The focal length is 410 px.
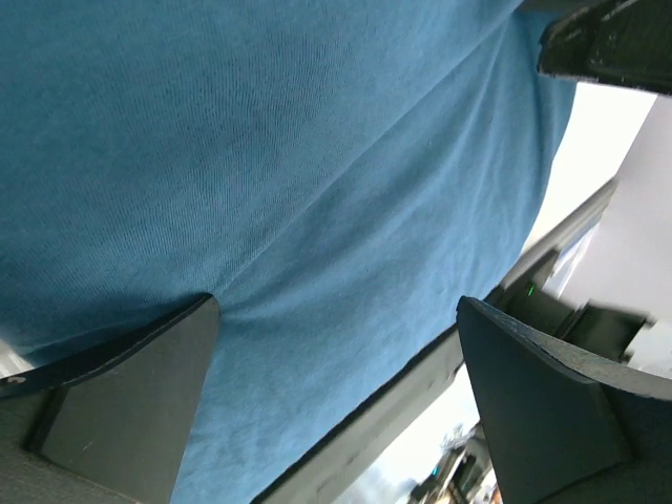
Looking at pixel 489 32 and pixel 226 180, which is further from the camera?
pixel 489 32

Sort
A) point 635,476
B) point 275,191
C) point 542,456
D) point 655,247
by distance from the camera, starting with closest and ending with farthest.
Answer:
point 635,476 < point 542,456 < point 275,191 < point 655,247

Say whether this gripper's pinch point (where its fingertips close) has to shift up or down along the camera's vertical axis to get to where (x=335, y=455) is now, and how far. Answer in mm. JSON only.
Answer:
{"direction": "down", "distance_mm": 154}

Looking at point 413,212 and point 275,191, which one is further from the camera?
point 413,212

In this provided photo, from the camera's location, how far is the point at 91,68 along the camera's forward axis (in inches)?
3.39

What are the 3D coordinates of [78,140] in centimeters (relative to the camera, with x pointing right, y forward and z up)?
(-5.9, 9.3, 2.9)

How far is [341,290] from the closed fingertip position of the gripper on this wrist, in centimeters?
5.9

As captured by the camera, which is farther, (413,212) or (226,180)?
(413,212)

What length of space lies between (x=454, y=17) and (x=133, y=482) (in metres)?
0.182

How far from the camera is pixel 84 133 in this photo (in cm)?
9.3

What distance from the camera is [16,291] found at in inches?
3.95

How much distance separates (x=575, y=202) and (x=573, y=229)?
5.8cm

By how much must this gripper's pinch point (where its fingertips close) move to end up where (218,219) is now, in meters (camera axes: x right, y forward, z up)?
(-0.034, -0.021, 0.031)

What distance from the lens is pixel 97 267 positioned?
110 mm

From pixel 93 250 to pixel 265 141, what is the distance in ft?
0.191

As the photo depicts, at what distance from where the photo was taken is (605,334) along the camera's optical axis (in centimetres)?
43.3

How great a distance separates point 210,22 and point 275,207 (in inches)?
2.34

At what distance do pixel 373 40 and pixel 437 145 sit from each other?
0.080 meters

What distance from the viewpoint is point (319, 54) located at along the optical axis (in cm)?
12.3

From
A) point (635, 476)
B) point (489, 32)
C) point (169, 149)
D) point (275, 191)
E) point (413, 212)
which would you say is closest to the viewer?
point (635, 476)

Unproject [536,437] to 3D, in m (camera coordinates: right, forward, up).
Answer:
(0.046, 0.090, -0.039)

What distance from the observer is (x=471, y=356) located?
13.3cm

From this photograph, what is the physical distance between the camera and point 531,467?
0.302 feet

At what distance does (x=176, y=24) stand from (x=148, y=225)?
0.052 meters

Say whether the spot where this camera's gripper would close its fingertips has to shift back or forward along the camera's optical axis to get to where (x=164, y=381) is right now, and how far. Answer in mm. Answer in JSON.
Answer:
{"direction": "back", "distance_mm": 42}

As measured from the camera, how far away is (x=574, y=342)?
44.6cm

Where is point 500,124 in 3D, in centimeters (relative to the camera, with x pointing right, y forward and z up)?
(9.9, 23.5, 8.2)
